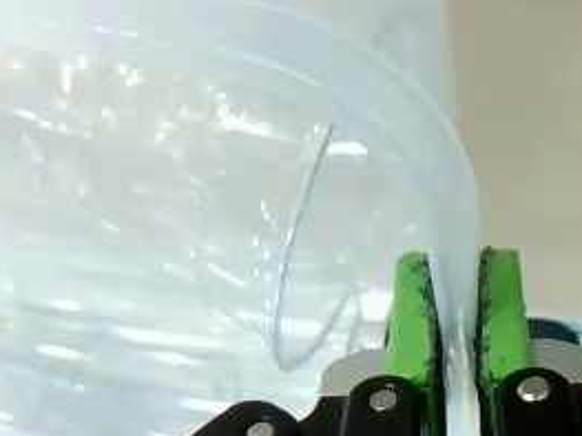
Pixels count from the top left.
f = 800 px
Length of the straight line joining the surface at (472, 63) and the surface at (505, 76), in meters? 0.018
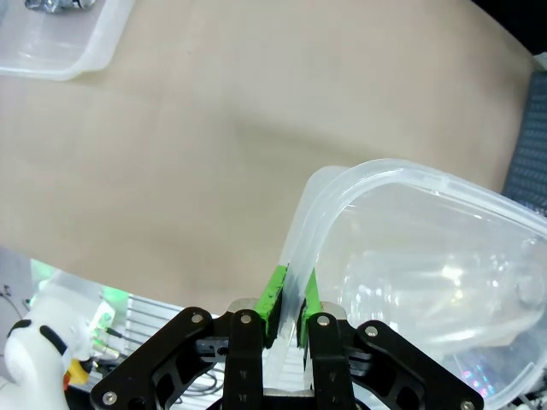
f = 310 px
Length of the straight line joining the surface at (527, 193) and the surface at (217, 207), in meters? 0.478
